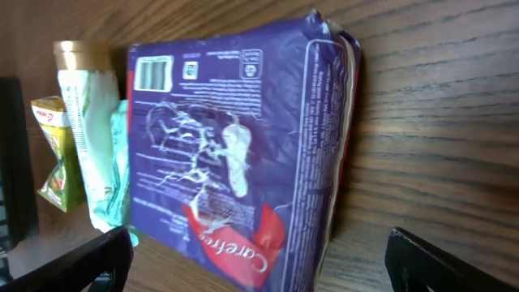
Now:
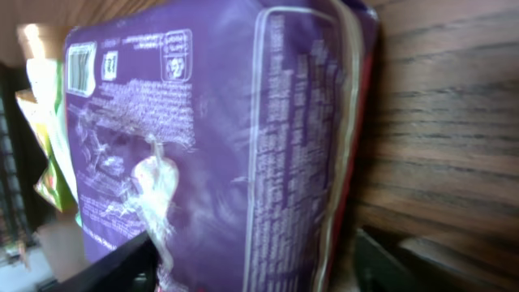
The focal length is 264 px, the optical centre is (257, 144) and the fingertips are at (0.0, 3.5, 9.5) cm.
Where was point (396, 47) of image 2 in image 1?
[372, 64]
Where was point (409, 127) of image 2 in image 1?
[381, 113]
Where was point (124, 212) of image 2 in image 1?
[184, 177]
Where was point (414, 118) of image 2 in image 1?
[384, 108]
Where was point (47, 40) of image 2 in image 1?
[80, 54]
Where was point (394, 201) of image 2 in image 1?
[373, 162]
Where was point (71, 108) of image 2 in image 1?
[143, 102]
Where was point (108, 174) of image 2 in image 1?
[177, 148]
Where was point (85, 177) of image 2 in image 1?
[145, 156]
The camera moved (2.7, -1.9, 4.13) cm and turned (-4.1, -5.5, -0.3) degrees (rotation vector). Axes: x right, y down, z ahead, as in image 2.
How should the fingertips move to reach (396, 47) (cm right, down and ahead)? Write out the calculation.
Same point in image 1: (372, 64)
Lens distortion: small, but the point shifts too little to triangulate reliably
Depth by eye ≈ 8.0 cm
Right of the camera = (x - centre x) * depth / focal length = (396 - 257) * 8.0 / 264 = 4.2 cm
Down from the camera = (y - centre y) * depth / focal length = (47 - 144) * 8.0 / 264 = -2.9 cm
Offset = (right, down, depth) - fingertips = (4.2, -2.9, 8.0) - (0.0, 3.5, 9.5) = (4.2, -6.4, -1.5) cm
Between the fingers? no
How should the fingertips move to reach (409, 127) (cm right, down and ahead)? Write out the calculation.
Same point in image 1: (381, 113)
Lens distortion: small
Without the rotation = (381, 113) rotated by (4.1, 5.5, 0.3) degrees = (415, 92)
Parallax in y = 92 - 127 = -35 px
Pixels from centre = 92 - 144 = -52 px
Depth = (focal length * move down - pixels from centre * move ahead) / parallax = (264 * (-1.9) - (-52) * 4.13) / (-35) = (-501.6 - (-214.76)) / (-35) = -286.84 / (-35) = 8.2 cm
Right of the camera = (x - centre x) * depth / focal length = (409 - 257) * 8.2 / 264 = 4.7 cm
Down from the camera = (y - centre y) * depth / focal length = (127 - 144) * 8.2 / 264 = -0.5 cm
Offset = (right, down, depth) - fingertips = (4.7, -0.5, 8.2) - (0.0, 3.5, 9.5) = (4.7, -4.0, -1.3) cm
Between the fingers? no
